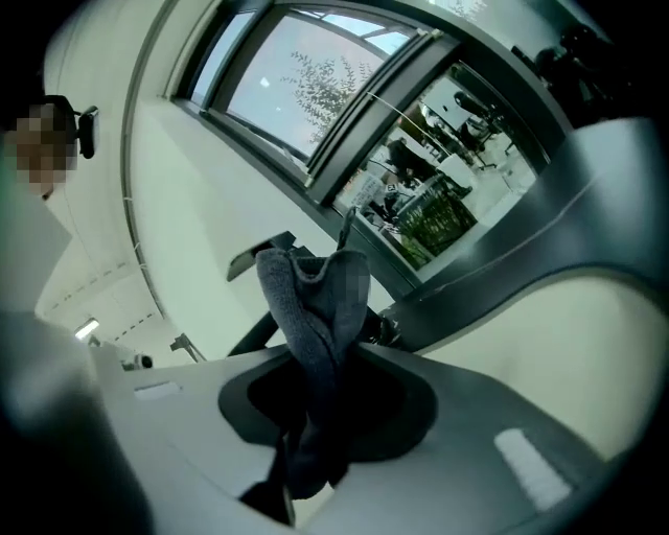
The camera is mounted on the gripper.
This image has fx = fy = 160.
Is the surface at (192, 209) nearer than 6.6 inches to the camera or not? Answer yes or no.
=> No
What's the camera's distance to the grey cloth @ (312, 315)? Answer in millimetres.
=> 86 millimetres
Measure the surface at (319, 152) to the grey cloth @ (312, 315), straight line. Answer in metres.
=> 0.535 metres
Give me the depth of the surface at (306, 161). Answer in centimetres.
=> 48.2 centimetres
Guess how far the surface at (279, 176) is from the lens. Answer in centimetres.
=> 49.1 centimetres
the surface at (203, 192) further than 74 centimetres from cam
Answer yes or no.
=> No
